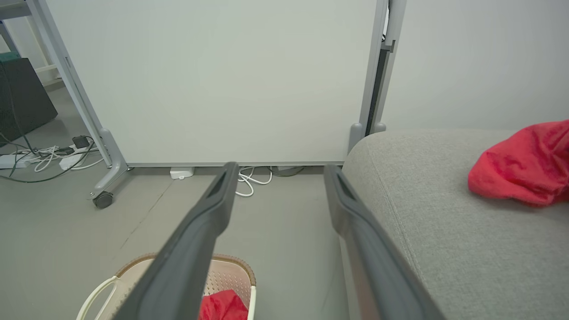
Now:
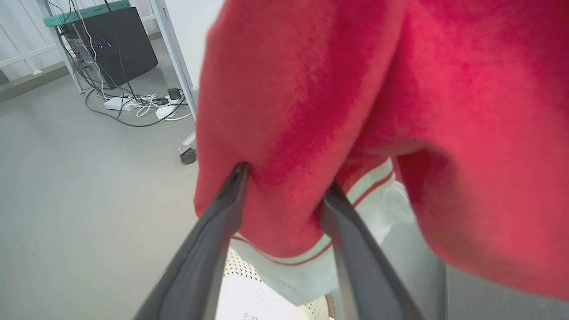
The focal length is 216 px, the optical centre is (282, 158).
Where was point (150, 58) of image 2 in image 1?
[48, 110]
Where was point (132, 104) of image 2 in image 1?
[28, 159]
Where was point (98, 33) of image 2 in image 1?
out of view
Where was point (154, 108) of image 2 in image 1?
[57, 160]
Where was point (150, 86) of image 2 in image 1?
[49, 138]
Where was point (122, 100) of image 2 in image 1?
[16, 157]
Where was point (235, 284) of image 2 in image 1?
hidden
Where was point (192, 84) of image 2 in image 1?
[101, 126]
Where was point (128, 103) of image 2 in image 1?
[23, 159]
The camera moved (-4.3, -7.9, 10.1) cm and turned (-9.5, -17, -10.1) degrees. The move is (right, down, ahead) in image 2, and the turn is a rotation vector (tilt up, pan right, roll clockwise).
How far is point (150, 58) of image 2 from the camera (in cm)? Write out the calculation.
Match in image 1: (48, 110)
Lens distortion: too large to triangulate
Depth by eye: about 188.9 cm
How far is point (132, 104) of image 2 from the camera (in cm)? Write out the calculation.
Match in image 1: (28, 159)
Lens distortion: too large to triangulate
Depth by eye: about 130.0 cm
